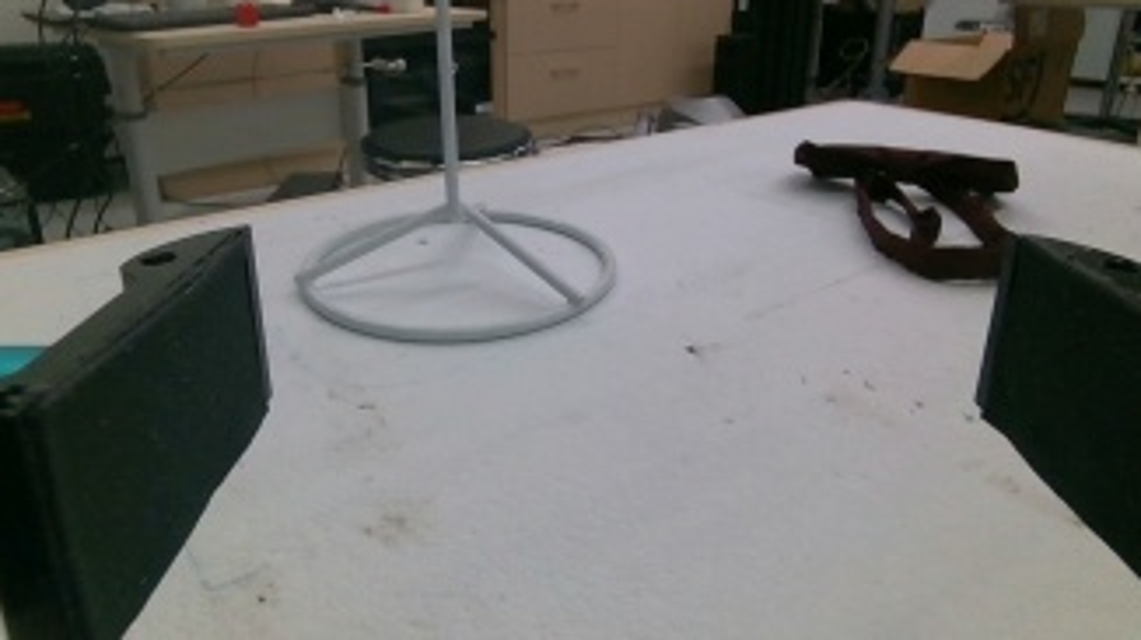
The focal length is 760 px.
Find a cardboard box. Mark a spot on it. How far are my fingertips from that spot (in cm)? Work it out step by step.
Where the fingertips would meet: at (611, 270), depth ≈ 11.4 cm
Cardboard box: at (981, 75), depth ≈ 210.0 cm
Forward = object depth - fingertip depth = 210.0 - 11.4 = 198.6 cm
Right of the fingertips ≈ 119.9 cm
Down from the fingertips ≈ -41.2 cm
Total distance = √(forward² + right² + down²) = √(198.6² + 119.9² + (-41.2)²) = 235.6 cm
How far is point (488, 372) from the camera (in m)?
0.260
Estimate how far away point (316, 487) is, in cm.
20.5
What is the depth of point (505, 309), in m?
0.306
